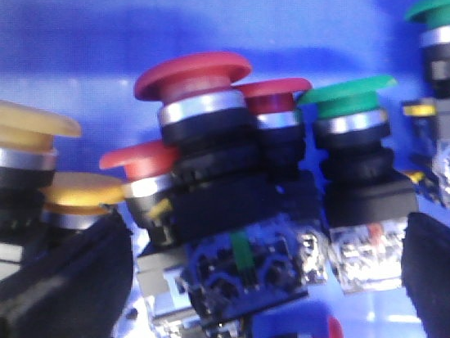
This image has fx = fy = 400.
Input: Suppose a grasp at the current spot misses the yellow round domed push-button cap at (75, 192). Seen from the camera, which side of the empty grasp is the yellow round domed push-button cap at (75, 192) on, left or right?
A. right
B. left
Output: B
Input: If a hand at the photo's centre reaches for the red button at (150, 159), does it go left or right?
A. right
B. left
Output: B
Input: Suppose the yellow round domed push-button cap at (75, 192) were carried across to the other side of the gripper. Would the gripper then be to the left of it, as the camera sees it?
A. yes
B. no
Output: A
